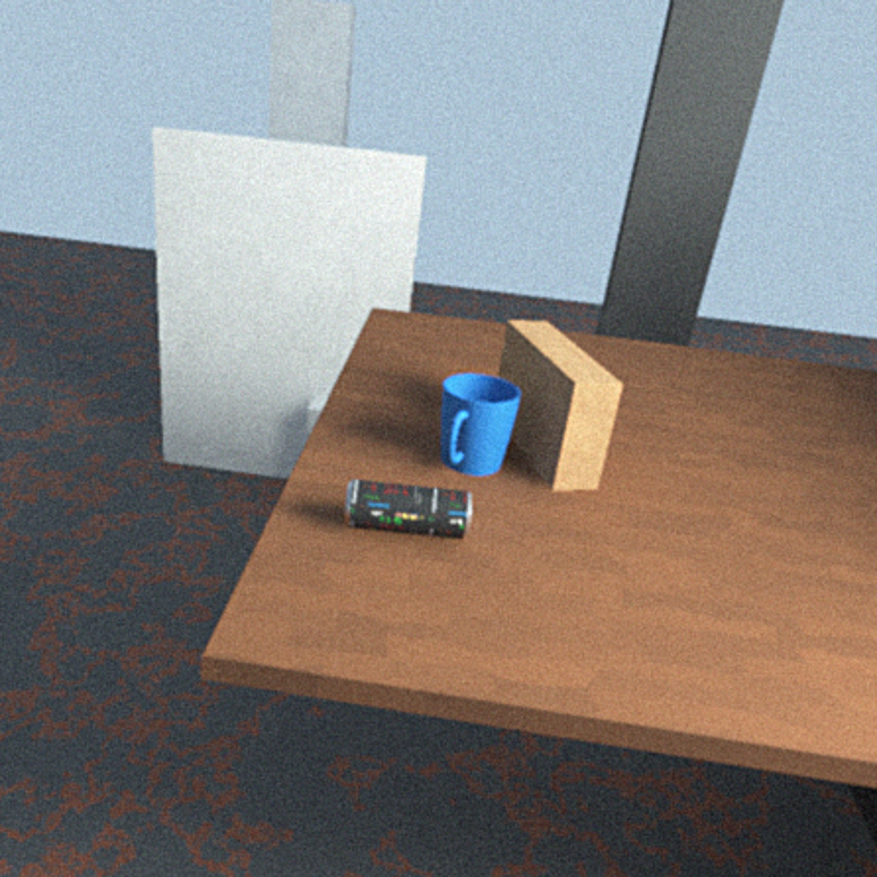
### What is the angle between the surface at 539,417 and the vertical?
0 degrees.

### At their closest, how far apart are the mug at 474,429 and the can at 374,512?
9.2 centimeters.

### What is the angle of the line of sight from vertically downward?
65 degrees.

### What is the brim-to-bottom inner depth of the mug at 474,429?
9.8 centimeters.

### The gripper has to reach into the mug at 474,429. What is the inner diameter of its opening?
9.2 centimeters.

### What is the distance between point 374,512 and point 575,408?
28.2 centimeters.

